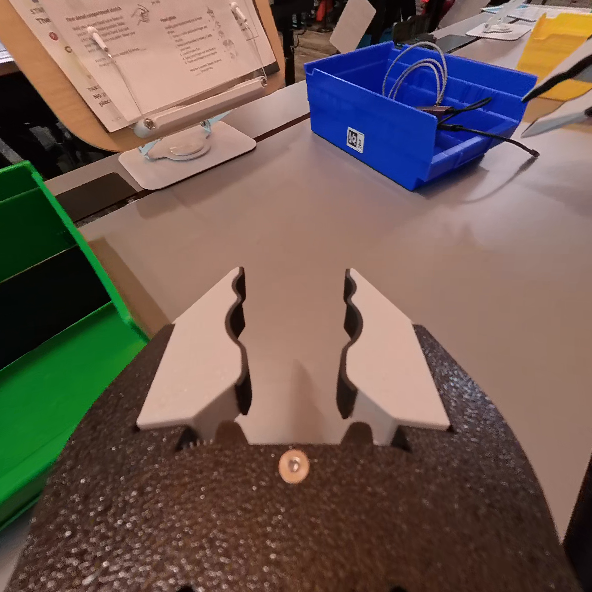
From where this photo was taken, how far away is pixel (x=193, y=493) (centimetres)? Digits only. 4.6
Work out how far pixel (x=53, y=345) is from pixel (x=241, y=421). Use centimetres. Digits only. 21.2
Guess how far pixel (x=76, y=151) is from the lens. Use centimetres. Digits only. 173.5
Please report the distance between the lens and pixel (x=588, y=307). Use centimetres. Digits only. 25.7
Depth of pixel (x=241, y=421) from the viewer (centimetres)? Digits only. 21.1
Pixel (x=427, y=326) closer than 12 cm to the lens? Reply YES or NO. NO.
